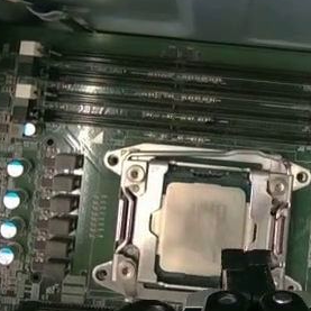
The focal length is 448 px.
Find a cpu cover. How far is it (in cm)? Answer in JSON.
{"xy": [135, 204], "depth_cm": 21.4}
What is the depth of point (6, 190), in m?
0.218
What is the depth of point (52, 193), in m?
0.218
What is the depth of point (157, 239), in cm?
21.2
